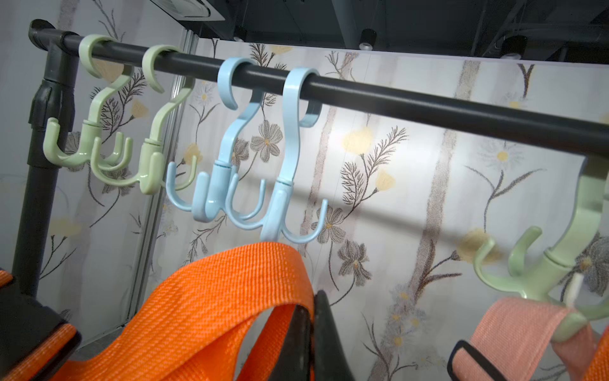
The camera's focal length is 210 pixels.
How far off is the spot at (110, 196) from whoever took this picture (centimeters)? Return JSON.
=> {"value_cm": 64.3}
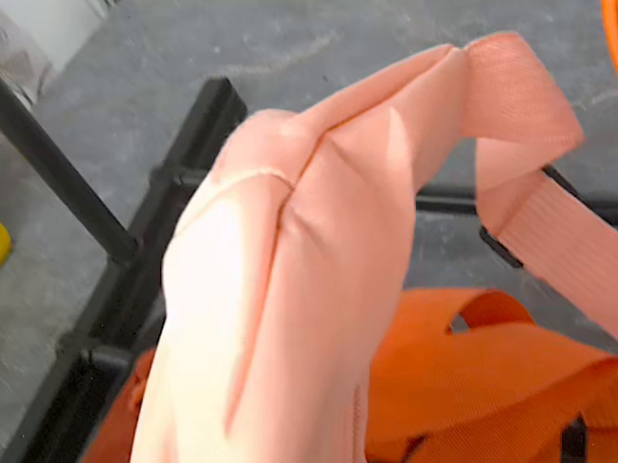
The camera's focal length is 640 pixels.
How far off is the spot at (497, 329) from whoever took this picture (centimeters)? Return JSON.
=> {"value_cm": 31.4}
